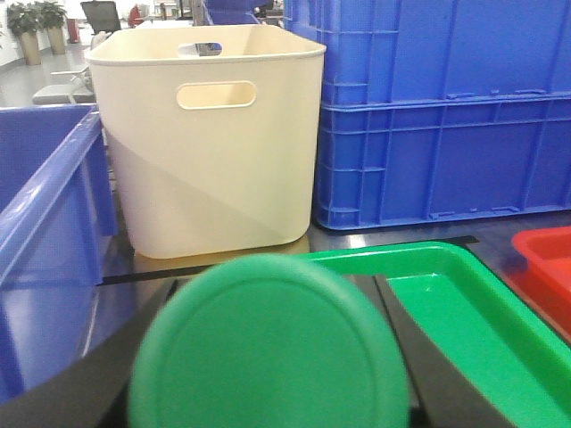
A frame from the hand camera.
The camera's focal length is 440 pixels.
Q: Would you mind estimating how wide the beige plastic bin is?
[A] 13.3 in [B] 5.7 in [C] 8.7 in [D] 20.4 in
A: [C]
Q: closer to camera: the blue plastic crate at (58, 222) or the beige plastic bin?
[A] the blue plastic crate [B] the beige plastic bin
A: [A]
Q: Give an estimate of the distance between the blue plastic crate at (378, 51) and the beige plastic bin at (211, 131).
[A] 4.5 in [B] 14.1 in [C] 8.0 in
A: [C]
